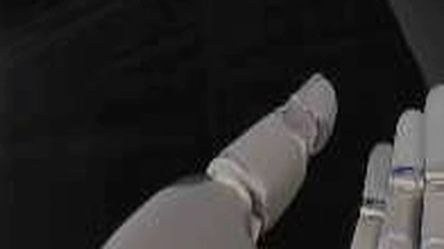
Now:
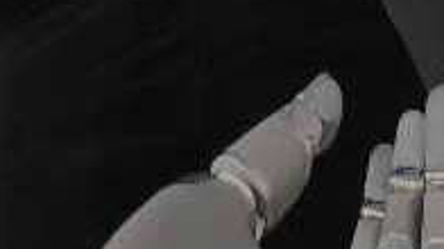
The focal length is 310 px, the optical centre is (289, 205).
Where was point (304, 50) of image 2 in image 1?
[318, 57]
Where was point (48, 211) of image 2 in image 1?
[61, 200]
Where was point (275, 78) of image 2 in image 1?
[289, 83]
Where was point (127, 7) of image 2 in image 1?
[145, 4]
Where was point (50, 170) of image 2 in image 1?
[65, 161]
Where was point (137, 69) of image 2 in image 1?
[153, 66]
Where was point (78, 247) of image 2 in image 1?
[90, 238]
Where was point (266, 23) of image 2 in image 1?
[281, 29]
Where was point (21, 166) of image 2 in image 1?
[35, 154]
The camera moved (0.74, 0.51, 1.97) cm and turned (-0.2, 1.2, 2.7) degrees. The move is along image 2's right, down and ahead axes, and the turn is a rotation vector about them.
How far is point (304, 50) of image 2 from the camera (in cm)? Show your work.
Same point in image 1: (318, 57)
Lens distortion: too large to triangulate
Depth ~ 84.1 cm
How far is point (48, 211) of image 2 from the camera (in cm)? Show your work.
Same point in image 1: (61, 200)
Lens distortion: too large to triangulate
Depth ~ 72.6 cm
